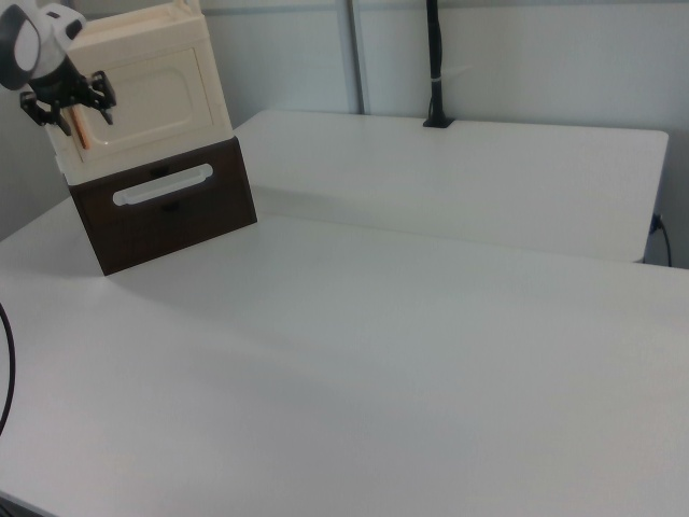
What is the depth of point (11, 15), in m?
0.853
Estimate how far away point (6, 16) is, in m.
0.848
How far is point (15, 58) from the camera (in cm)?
84.6
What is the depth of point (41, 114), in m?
1.105
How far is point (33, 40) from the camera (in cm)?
88.3
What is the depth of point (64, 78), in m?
1.012
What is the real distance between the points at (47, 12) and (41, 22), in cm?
6.5
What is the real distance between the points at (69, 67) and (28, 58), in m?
0.148
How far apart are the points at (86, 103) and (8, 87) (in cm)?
22.5
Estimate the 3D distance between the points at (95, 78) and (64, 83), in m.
0.061
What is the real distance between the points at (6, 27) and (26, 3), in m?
0.072
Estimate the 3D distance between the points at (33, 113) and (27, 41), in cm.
23.6
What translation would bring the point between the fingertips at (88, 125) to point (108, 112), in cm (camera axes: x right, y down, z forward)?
4.3, -1.7, -2.5
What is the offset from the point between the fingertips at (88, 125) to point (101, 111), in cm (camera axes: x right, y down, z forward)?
3.6, -1.7, -3.5
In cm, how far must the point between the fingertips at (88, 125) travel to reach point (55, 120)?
6.2
